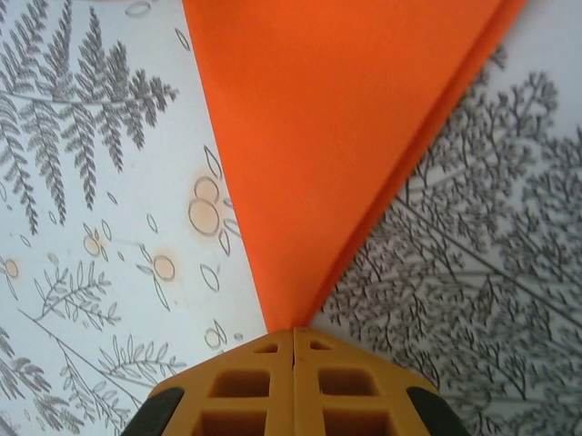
Input: Depth to the paper @ [336, 137], please. Report lengths in centimetres. A rough figure will do. Reply in plain English.
Output: The depth of the paper @ [336, 137] is 8 centimetres.
Input: What is the direct line distance between the surface at [25, 23] and the paper @ [336, 137]? Report lengths in centimetres. A rough figure will do. Reply in plain English.
Output: As the crow flies, the surface at [25, 23] to the paper @ [336, 137] is 12 centimetres.
Input: Depth order question: does the surface at [374, 93] come after the surface at [172, 282] going away from the camera?
Output: no
Input: What is the distance between the camera and the surface at [108, 165]? Report lengths in centimetres. A rough figure will do. Reply in plain English.
Output: The distance from the camera to the surface at [108, 165] is 11 centimetres.
Input: How far into the scene is the surface at [248, 41], counting from the camera? Report lengths in centimetres. A rough figure will do. Reply in plain English.
Output: In this image, the depth of the surface at [248, 41] is roughly 8 centimetres.
Input: Depth to the surface at [288, 341], please. Report lengths in centimetres. A rough figure will do. Reply in plain English.
Output: By my estimate, the surface at [288, 341] is 8 centimetres from the camera.
